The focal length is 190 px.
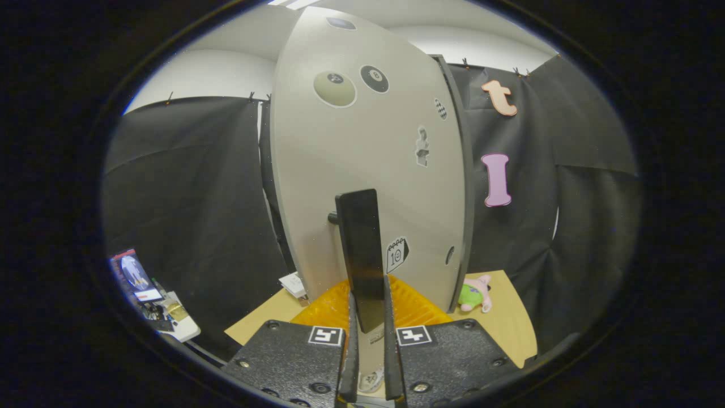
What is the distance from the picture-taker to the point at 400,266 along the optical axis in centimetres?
16.1

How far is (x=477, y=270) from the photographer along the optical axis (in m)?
0.436

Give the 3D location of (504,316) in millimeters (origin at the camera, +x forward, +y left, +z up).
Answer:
(200, -235, -207)

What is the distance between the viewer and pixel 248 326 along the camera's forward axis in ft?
0.751

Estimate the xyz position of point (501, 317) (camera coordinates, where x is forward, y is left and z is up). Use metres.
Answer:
(0.201, -0.229, -0.208)

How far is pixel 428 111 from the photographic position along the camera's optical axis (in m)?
0.154

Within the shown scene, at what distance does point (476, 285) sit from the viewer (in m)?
0.273

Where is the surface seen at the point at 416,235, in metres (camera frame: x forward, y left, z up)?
(0.168, -0.045, -0.026)

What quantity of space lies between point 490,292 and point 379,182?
35.5 cm

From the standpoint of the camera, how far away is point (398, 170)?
0.147 m

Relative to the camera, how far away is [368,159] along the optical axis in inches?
5.15

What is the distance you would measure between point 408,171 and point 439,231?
0.266ft

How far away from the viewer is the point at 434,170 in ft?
0.548

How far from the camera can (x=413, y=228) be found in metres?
0.164
